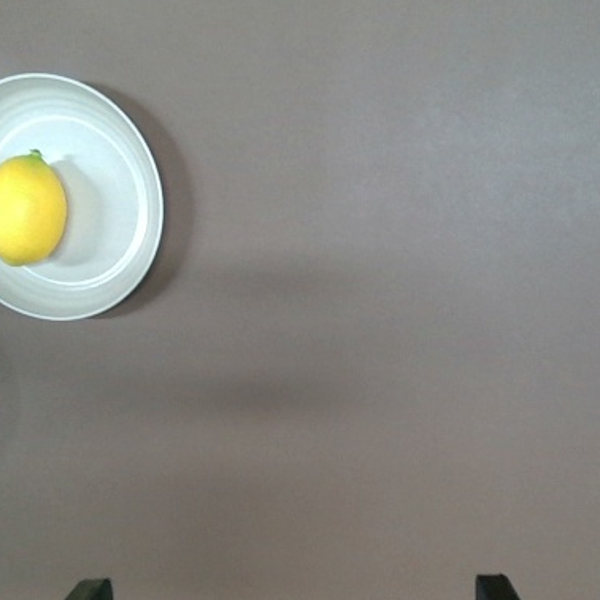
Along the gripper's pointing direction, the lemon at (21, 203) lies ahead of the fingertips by 0.324m.
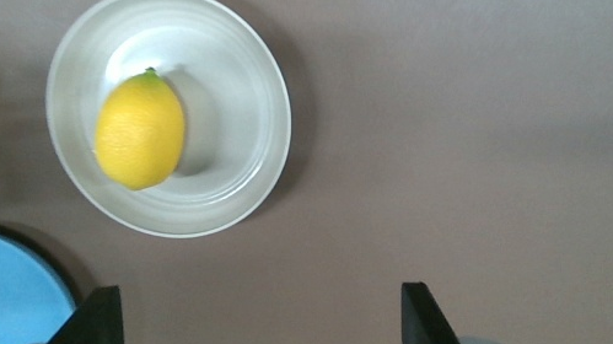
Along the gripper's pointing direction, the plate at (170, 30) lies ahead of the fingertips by 0.223m.
